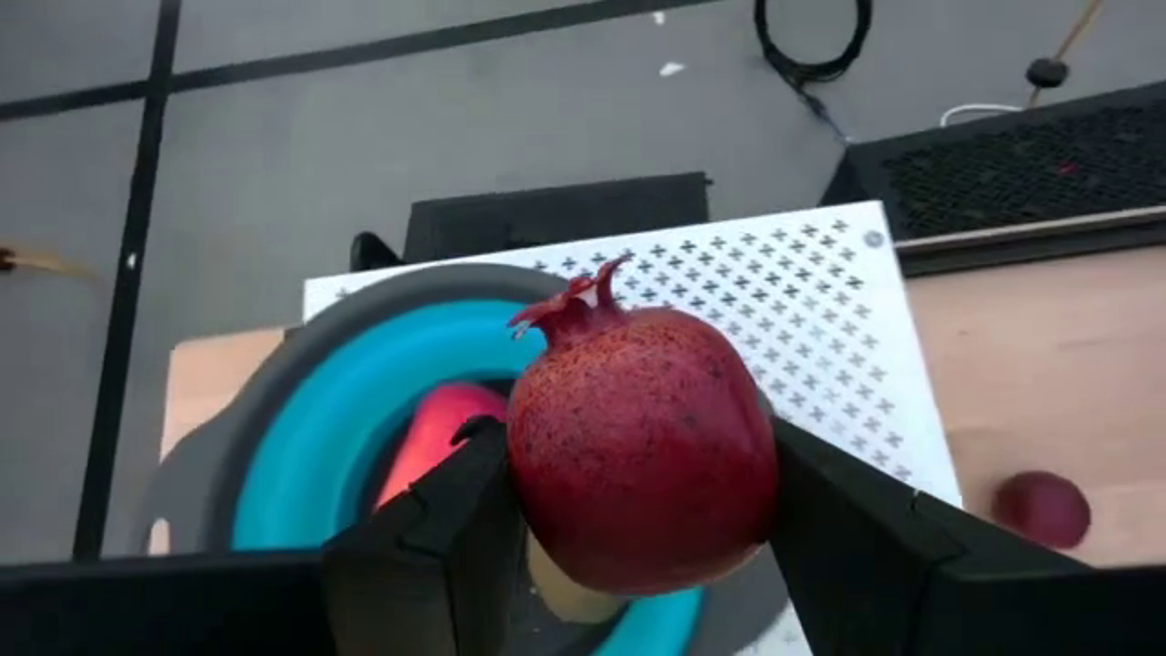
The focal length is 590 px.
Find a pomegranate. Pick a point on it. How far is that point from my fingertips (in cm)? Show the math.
Where the fingertips would meet: pixel (642, 437), depth ≈ 11.0 cm
Pomegranate: pixel (638, 421), depth ≈ 8.1 cm
Ahead = object depth - fingertip depth = 8.1 - 11.0 = -2.9 cm
Right of the fingertips ≈ -0.3 cm
Down from the fingertips ≈ -0.7 cm
Distance = sqrt(ahead^2 + right^2 + down^2) = sqrt((-2.9)^2 + (-0.3)^2 + (-0.7)^2) = 3.0 cm
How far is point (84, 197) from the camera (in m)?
1.624
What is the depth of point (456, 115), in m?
1.571
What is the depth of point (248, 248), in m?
1.519
